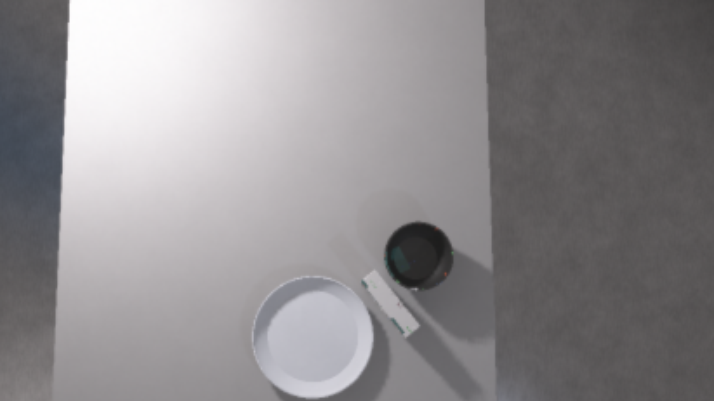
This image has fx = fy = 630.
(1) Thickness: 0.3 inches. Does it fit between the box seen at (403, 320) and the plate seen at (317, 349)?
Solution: yes
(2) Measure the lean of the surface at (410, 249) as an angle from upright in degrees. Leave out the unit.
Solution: 89
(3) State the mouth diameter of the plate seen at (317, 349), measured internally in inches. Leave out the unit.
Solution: 6.9
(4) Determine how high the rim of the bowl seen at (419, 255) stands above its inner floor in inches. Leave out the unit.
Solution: 1.6
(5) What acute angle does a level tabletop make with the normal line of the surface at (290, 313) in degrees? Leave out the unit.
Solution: 90
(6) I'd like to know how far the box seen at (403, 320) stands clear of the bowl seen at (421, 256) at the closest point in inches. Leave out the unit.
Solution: 0.5
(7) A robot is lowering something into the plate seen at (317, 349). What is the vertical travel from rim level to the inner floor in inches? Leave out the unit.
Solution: 0.5
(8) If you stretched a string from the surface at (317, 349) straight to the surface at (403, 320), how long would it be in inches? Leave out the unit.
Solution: 5.5
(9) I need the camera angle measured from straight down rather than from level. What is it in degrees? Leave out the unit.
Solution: 10
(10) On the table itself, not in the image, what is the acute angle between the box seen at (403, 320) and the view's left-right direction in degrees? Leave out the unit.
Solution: 52
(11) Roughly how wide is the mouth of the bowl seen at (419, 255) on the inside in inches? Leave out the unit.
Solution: 3.7
